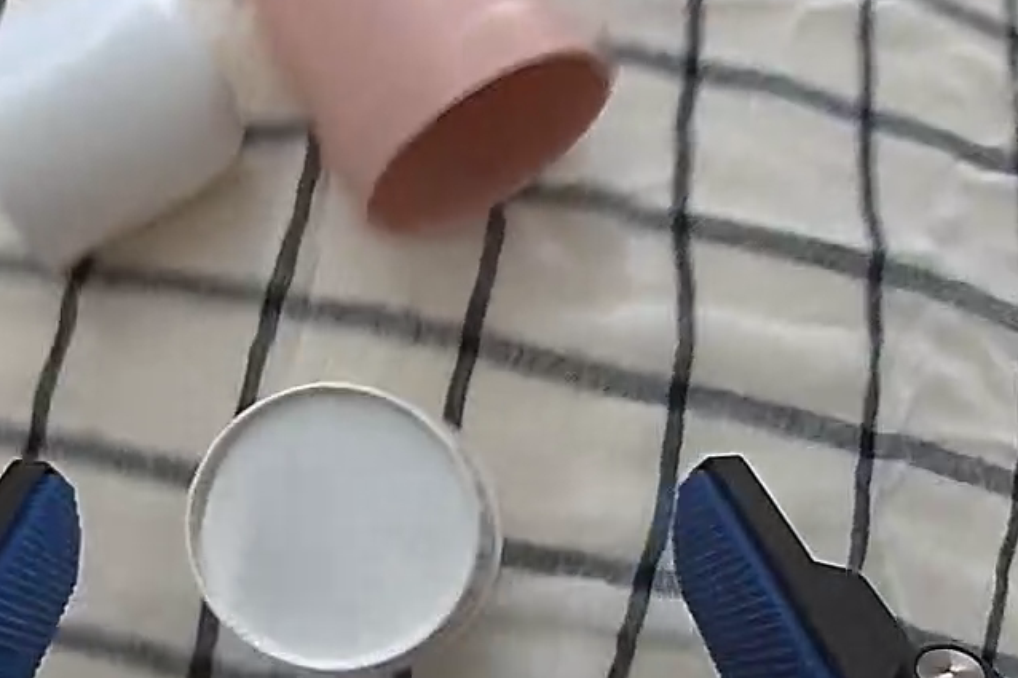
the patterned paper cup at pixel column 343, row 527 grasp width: 54 millimetres
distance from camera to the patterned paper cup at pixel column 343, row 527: 165 millimetres
